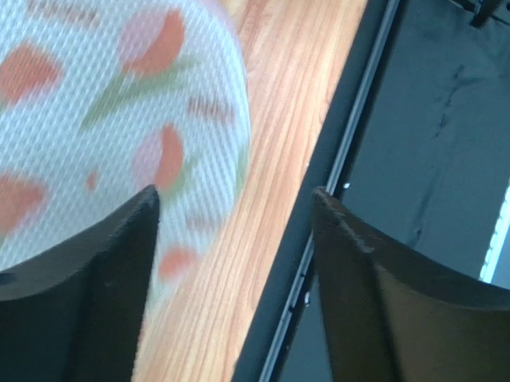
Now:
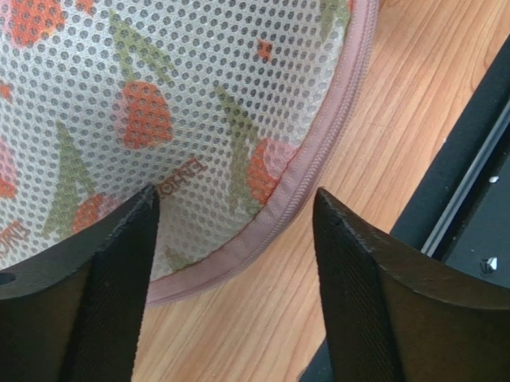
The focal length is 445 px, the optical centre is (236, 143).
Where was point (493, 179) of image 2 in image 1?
[346, 185]
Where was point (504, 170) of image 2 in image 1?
[352, 177]
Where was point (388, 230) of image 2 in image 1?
[278, 239]
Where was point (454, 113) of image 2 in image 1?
[311, 142]
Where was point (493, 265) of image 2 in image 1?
hidden
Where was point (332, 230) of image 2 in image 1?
on the gripper
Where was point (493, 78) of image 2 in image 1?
[335, 109]
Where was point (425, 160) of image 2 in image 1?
[296, 182]
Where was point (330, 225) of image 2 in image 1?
on the gripper
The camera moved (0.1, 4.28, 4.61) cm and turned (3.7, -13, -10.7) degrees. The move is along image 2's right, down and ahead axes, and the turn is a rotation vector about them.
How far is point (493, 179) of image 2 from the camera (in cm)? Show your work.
Same point in image 1: (346, 185)
Lens distortion: small
Without the rotation = (346, 185) rotated by (-3.7, 13, 10.7) degrees = (449, 251)
Disparity in y = 251 - 179 = 72 px
Pixels from centre = 251 - 143 = 108 px
Depth = (focal length * move down - pixels from centre * move ahead) / disparity = (445 * 4.28 - 108 * 4.61) / 72 = (1904.6 - 497.88) / 72 = 1406.72 / 72 = 19.5 cm
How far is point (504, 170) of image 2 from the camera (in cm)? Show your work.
Same point in image 1: (352, 177)
Lens distortion: small
Without the rotation = (352, 177) rotated by (-3.7, 13, 10.7) degrees = (457, 244)
Disparity in y = 244 - 170 = 74 px
Pixels from centre = 244 - 143 = 101 px
Depth = (focal length * move down - pixels from centre * move ahead) / disparity = (445 * 4.28 - 101 * 4.61) / 74 = (1904.6 - 465.61) / 74 = 1438.99 / 74 = 19.4 cm
